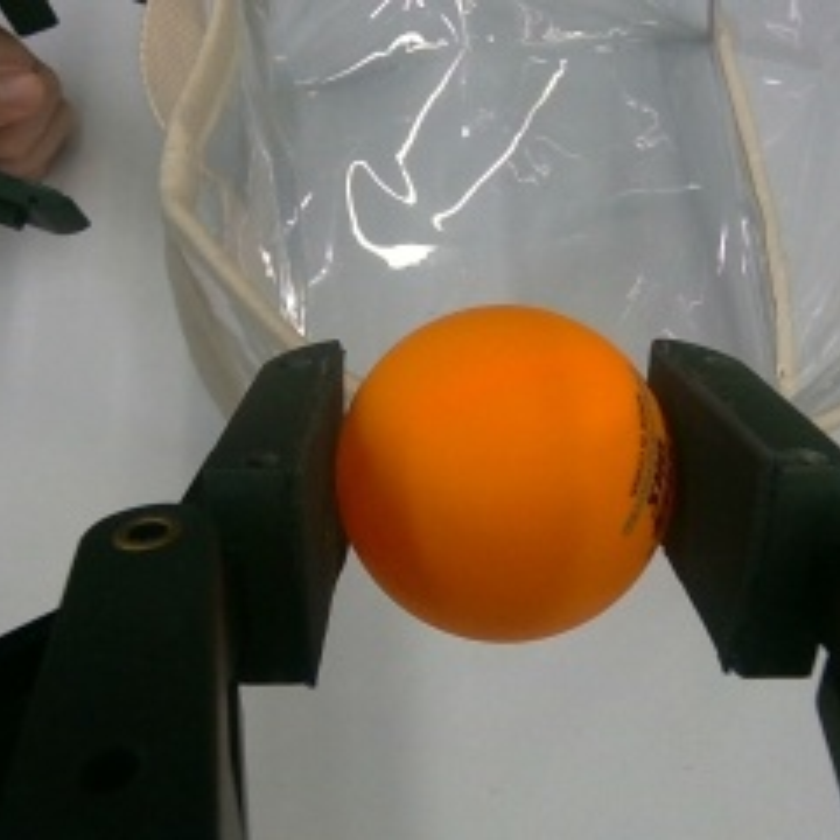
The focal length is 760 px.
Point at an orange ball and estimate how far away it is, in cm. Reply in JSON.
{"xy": [502, 449], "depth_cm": 8.8}
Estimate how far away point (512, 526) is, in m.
0.088
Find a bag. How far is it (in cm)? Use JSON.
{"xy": [768, 180], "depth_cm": 35.8}
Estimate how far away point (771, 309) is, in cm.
34.5
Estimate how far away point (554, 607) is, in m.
0.092
